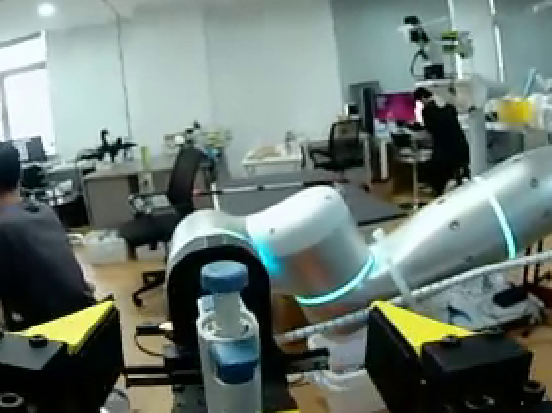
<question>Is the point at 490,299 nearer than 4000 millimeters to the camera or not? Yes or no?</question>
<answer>yes</answer>
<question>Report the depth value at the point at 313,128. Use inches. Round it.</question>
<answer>198</answer>
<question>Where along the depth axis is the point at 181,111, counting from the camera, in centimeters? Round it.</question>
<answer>472</answer>
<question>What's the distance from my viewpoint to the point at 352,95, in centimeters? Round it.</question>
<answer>501</answer>
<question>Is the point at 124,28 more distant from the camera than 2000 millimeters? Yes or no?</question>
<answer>yes</answer>
